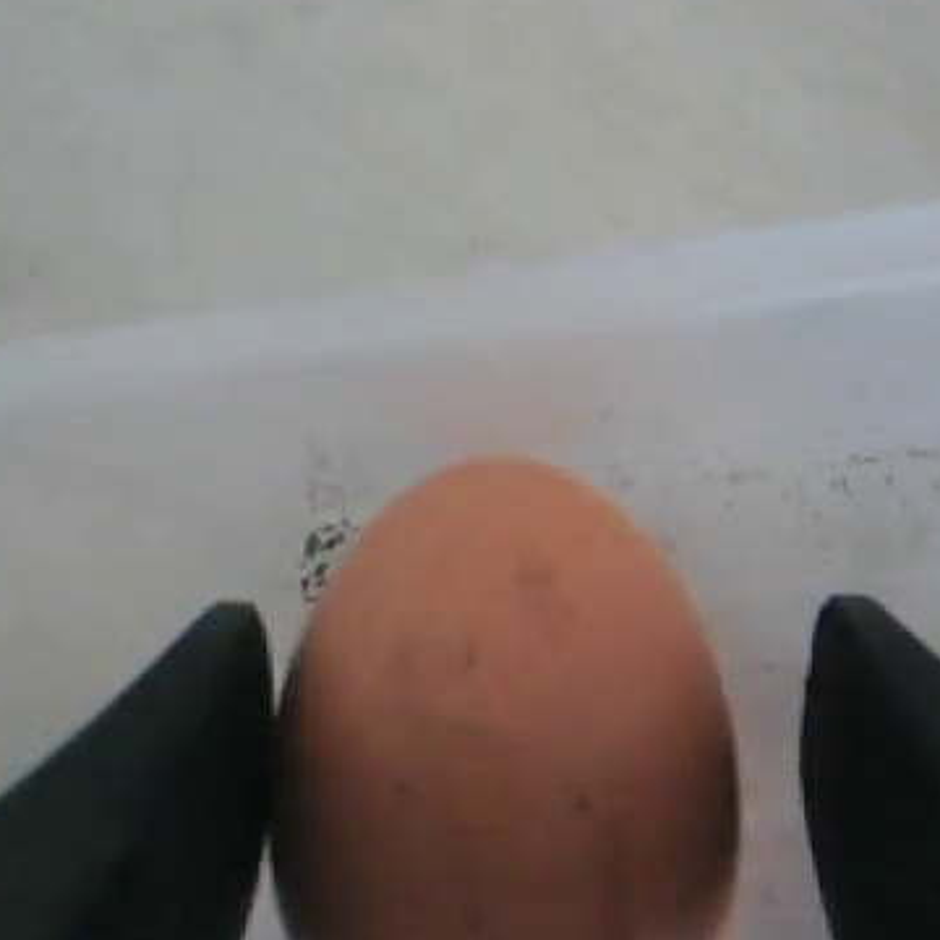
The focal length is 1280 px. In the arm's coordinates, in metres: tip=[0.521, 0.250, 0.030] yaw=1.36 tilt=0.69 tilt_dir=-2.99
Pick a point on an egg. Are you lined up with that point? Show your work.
Egg: pixel (507, 808)
Spot straight below the gripper: (540, 689)
Gap right in the image ≈ 0.004 m
Gap up in the image ≈ -0.009 m
Image right, in the arm's axes = (cos(yaw), sin(yaw)) = (cos(1.36), sin(1.36)) = (0.209, 0.978)
Image up, in the arm's axes = (-sin(yaw), cos(yaw)) = (-0.978, 0.209)
Move = gap right * image right + gap up * image up = 0.004 * (0.209, 0.978) + (-0.009) * (-0.978, 0.209) = (0.010, 0.002) m
Goal = tip + move = (0.521, 0.250) + (0.010, 0.002) = (0.531, 0.252) m
Length of the move = sqrt(0.010^2 + 0.002^2) = 0.010 m
Lined up (within 0.02 m)? 0.010 < 0.02, so yes
